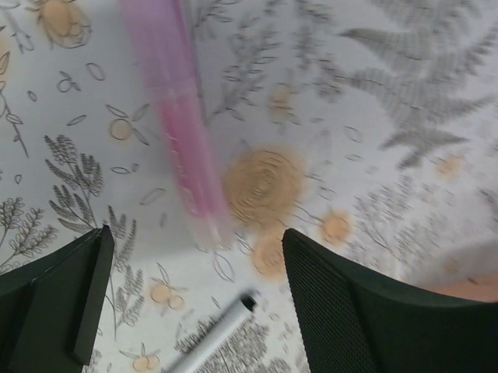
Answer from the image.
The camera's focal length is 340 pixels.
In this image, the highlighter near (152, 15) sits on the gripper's left.
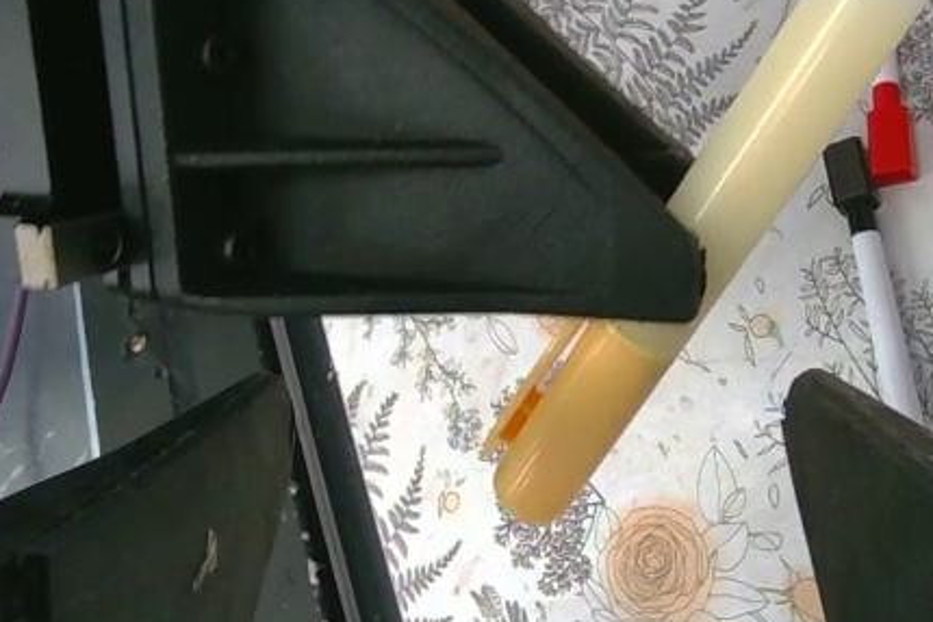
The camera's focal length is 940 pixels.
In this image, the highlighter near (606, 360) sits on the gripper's right.
